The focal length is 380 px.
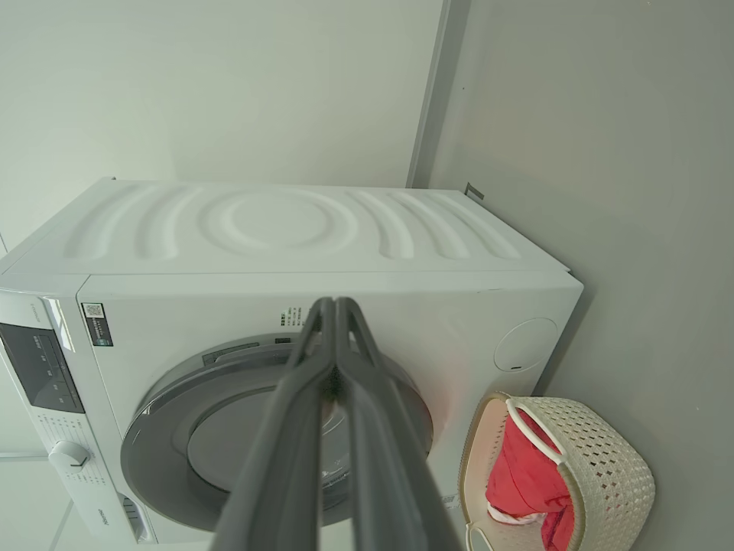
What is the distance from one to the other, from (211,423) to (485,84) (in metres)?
0.930

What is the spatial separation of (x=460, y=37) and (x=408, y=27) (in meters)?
0.134

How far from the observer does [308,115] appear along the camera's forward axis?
3.089ft

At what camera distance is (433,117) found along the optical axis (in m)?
1.032

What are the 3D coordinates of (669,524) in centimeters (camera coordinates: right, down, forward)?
(35.2, 28.8, 43.6)

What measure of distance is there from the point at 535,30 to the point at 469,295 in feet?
1.897

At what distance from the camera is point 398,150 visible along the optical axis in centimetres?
103.2

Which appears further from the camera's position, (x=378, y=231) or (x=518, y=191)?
(x=518, y=191)

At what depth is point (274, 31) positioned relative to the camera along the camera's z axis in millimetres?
845

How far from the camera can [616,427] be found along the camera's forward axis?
52.2cm

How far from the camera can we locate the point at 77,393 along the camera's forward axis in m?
0.470

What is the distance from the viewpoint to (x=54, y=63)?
0.791 meters

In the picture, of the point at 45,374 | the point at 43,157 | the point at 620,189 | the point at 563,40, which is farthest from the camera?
the point at 43,157

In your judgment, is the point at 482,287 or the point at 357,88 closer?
the point at 482,287

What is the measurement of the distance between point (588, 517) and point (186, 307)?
0.536m

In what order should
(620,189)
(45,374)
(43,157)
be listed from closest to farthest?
(45,374)
(620,189)
(43,157)

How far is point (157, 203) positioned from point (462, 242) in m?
0.552

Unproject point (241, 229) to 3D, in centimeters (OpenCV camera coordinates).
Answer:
(-21.0, -7.7, 61.4)

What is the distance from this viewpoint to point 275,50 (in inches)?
33.95

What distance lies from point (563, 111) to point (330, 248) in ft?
1.501

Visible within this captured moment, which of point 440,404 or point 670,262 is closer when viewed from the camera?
point 670,262

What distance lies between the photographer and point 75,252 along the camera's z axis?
48.8 cm

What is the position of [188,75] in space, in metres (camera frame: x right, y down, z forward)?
(-0.412, -0.463, 0.850)
